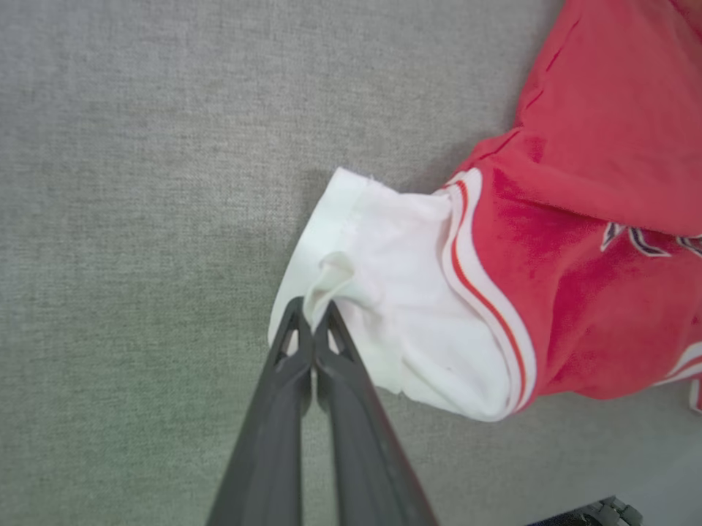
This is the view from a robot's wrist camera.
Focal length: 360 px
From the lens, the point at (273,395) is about 3 inches away.
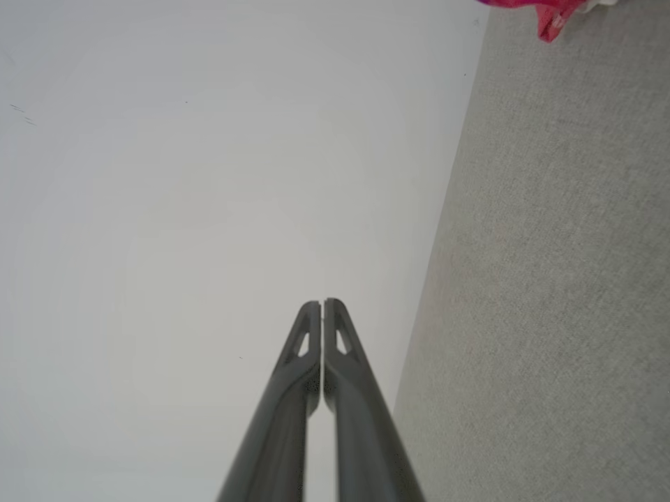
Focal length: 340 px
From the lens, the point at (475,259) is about 12 inches away.
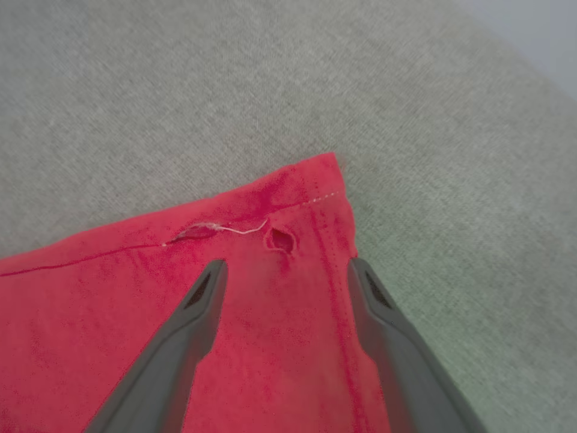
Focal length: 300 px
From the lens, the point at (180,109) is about 6 inches away.
